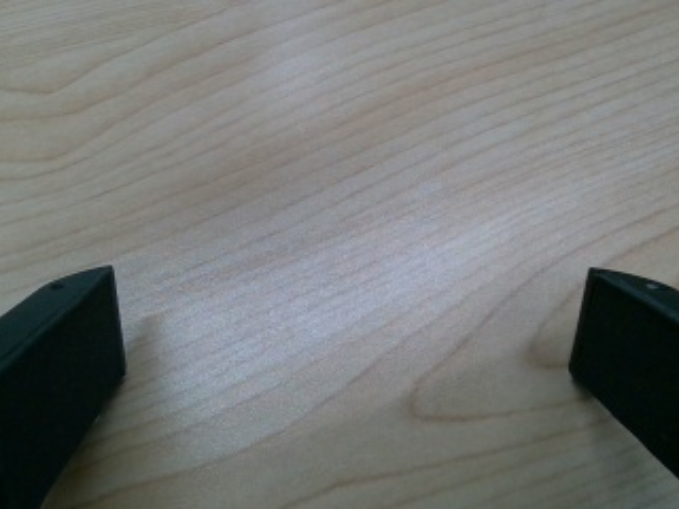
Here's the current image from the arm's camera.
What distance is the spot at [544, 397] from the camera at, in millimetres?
approx. 96 mm

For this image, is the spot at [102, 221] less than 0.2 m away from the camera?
yes

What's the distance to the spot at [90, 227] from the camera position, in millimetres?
approx. 105 mm

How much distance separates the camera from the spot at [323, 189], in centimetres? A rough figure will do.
approx. 11 cm

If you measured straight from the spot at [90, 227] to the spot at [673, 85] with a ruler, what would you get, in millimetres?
approx. 164 mm

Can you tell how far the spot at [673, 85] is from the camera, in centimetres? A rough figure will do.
approx. 14 cm

